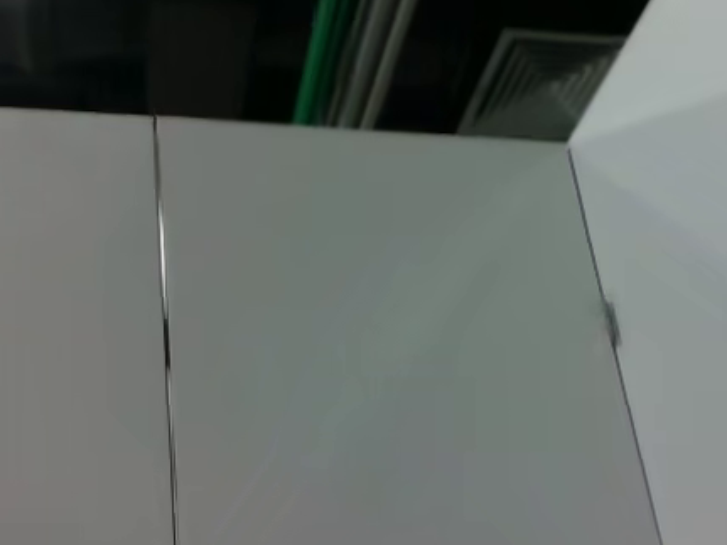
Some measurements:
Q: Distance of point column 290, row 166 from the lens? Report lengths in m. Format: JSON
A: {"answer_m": 0.946}
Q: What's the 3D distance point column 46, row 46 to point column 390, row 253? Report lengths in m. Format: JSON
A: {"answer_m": 2.554}
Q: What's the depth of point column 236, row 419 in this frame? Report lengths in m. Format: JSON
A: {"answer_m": 0.812}
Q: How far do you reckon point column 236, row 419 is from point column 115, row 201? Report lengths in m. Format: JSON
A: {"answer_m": 0.219}
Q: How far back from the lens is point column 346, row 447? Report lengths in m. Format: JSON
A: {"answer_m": 0.821}
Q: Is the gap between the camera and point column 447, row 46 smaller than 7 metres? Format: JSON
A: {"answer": true}
